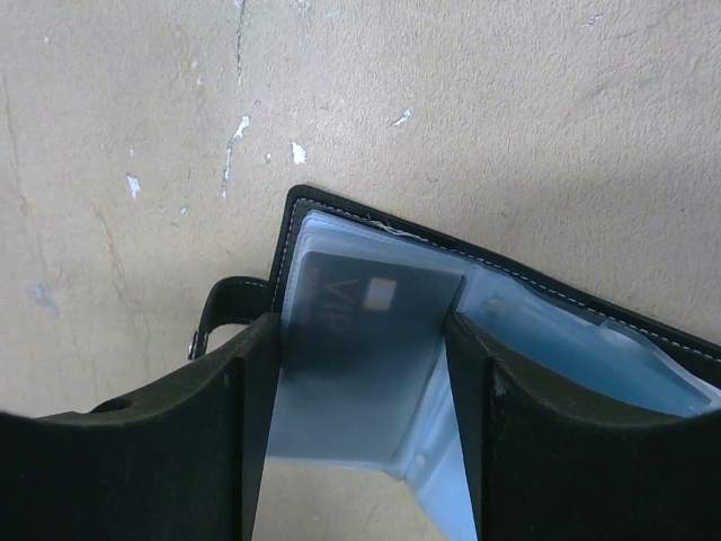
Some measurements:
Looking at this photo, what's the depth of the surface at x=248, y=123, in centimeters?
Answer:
The camera is 14.8 cm from the surface at x=248, y=123.
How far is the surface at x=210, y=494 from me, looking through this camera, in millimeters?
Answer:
Roughly 81 mm.
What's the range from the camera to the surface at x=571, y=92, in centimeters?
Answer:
About 12.0 cm from the camera.
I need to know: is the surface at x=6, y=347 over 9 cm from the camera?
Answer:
yep
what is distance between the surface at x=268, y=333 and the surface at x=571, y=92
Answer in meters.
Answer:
It's about 0.107 m.
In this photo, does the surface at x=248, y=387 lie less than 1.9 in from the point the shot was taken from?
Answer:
nope
